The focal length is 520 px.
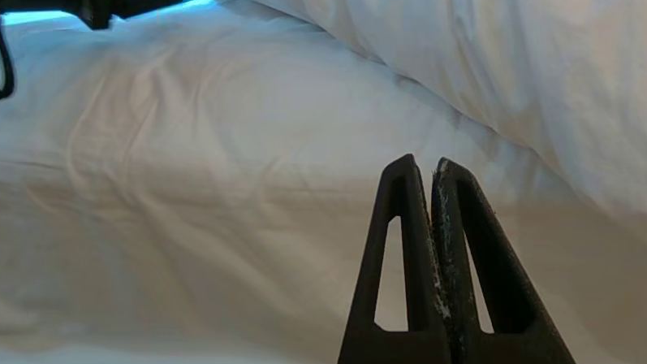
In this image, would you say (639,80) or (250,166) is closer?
(639,80)

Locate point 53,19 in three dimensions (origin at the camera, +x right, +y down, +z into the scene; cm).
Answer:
(-25.9, -15.7, 54.6)

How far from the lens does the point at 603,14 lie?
26.8 cm

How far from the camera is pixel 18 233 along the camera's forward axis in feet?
1.547

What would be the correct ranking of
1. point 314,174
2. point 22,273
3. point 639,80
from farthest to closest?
1. point 22,273
2. point 314,174
3. point 639,80

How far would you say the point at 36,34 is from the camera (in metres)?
0.532

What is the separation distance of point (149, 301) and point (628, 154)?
0.397m

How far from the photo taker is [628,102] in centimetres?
25.7

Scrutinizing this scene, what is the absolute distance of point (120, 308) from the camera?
0.489 m

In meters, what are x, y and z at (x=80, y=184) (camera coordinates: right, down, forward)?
(-0.183, 0.002, 0.424)

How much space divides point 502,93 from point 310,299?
0.211 m

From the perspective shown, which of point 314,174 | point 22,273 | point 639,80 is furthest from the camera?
point 22,273

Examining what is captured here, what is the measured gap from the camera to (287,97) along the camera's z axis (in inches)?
16.16

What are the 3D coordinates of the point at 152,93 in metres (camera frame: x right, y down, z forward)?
(-0.135, -0.071, 0.442)

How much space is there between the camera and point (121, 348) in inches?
20.17

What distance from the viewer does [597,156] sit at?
264mm

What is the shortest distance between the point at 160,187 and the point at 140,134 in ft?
0.149

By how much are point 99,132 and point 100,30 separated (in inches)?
5.96

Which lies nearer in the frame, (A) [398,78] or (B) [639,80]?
(B) [639,80]

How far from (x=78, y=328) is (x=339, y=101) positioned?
335 millimetres

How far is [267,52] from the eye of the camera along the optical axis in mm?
459

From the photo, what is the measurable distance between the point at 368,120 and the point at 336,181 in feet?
0.171

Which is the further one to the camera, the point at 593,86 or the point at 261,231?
the point at 261,231
